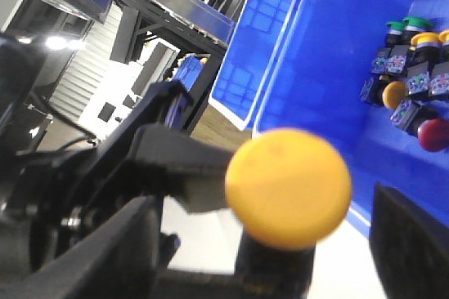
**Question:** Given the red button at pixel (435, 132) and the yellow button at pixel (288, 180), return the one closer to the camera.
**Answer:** the yellow button

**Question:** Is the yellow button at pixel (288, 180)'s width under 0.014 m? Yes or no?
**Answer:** no

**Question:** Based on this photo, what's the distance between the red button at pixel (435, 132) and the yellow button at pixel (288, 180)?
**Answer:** about 14.1 in

